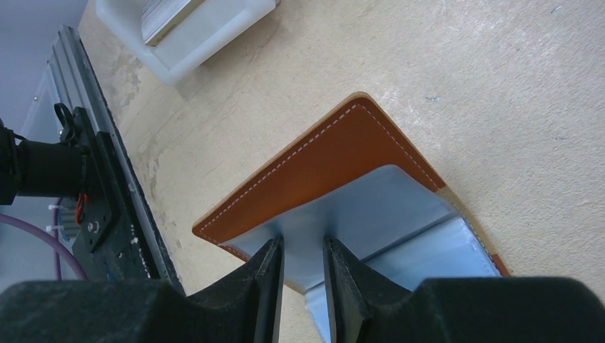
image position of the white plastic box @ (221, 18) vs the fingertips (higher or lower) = higher
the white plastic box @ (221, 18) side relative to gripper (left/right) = left
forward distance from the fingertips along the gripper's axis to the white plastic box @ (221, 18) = 0.15 m
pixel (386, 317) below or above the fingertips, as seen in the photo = below
